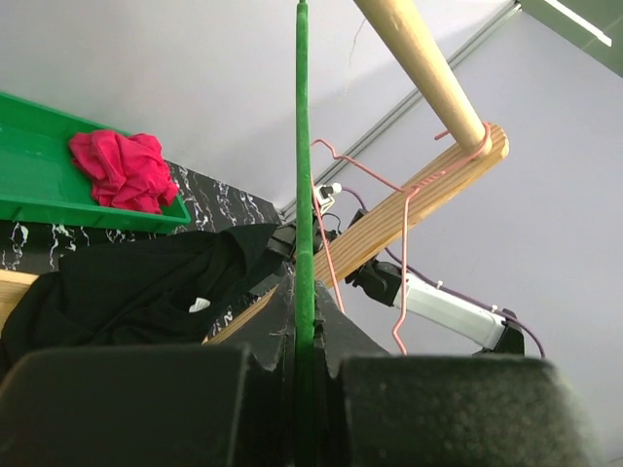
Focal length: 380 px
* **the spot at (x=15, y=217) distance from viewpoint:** 56.4 centimetres.
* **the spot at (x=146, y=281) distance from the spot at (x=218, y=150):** 58.7 centimetres.
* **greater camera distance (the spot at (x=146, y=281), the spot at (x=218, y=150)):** The spot at (x=218, y=150).
